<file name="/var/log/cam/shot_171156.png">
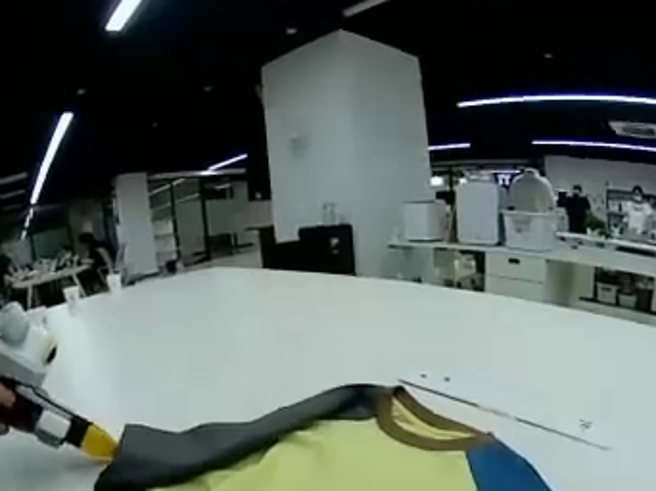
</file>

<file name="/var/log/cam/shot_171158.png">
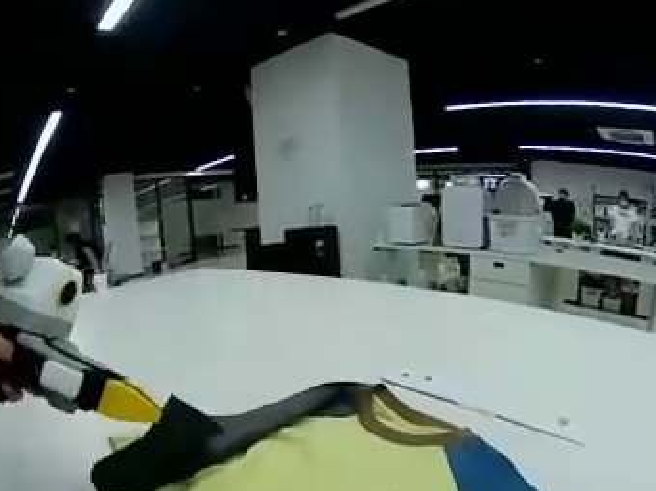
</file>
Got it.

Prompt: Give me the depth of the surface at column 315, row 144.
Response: 311 centimetres

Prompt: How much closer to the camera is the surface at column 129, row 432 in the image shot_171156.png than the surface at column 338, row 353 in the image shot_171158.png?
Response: 30 centimetres

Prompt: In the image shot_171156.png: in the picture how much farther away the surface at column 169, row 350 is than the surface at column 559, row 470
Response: 43 centimetres

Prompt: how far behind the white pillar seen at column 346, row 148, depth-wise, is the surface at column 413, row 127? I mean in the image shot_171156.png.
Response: 49 centimetres

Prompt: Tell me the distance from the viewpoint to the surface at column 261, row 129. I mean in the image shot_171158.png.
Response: 349 centimetres

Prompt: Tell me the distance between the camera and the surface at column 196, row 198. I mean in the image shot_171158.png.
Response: 596 centimetres

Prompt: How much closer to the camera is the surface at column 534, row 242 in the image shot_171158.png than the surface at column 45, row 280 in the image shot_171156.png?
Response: 181 centimetres

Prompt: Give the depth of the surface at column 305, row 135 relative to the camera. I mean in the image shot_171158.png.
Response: 316 centimetres

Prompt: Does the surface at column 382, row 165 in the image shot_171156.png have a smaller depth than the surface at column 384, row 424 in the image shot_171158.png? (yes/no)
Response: no

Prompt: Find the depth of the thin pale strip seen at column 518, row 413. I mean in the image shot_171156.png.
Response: 40 centimetres

